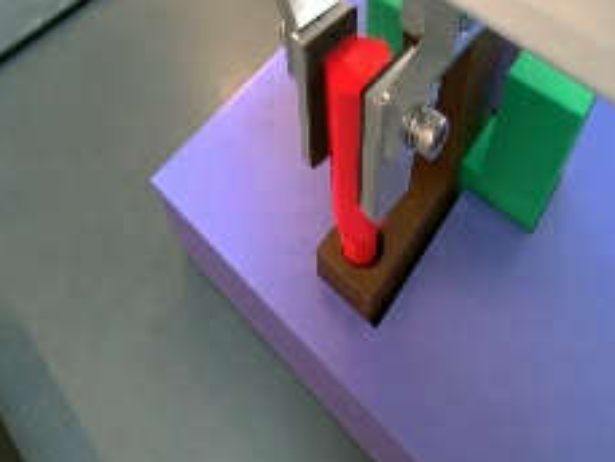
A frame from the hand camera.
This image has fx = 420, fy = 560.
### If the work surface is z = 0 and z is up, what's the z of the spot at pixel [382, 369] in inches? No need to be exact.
2 inches.

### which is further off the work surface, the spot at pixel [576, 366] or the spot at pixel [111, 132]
The spot at pixel [576, 366].

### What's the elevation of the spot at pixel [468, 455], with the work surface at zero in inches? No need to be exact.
2 inches.

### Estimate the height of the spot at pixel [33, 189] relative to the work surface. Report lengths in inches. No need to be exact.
0 inches.

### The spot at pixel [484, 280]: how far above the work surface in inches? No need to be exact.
2 inches.

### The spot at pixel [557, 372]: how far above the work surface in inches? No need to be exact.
2 inches.

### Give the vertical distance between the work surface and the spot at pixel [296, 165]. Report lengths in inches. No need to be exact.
2 inches.

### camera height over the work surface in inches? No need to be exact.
9 inches.

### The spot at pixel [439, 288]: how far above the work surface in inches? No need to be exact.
2 inches.

